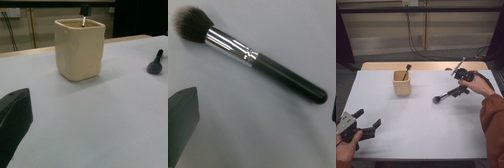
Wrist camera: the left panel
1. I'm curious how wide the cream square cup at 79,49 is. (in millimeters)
approximately 96 millimeters
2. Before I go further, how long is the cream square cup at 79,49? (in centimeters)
approximately 13.5 centimeters
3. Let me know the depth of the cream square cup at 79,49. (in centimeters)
approximately 27.1 centimeters
